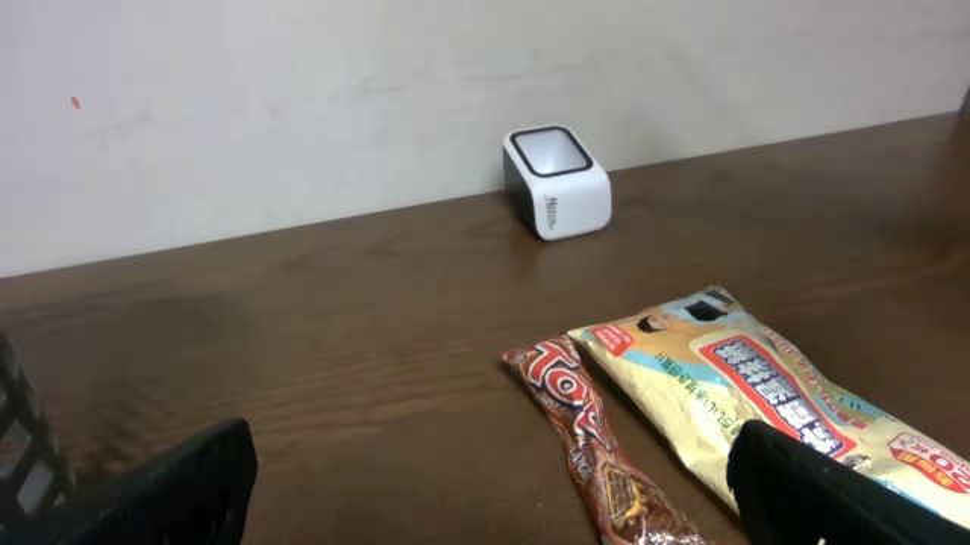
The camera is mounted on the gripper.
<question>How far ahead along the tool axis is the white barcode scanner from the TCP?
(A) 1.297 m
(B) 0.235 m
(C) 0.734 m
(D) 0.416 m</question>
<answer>D</answer>
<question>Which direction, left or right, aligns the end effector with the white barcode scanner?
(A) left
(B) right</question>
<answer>B</answer>
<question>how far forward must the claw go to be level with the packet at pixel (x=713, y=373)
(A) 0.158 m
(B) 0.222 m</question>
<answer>A</answer>
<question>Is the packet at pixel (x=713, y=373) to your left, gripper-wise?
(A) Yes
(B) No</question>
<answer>B</answer>
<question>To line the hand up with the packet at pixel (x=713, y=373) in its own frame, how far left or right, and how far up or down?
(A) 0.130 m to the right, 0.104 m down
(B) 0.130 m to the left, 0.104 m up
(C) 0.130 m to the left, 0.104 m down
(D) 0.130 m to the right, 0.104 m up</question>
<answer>A</answer>
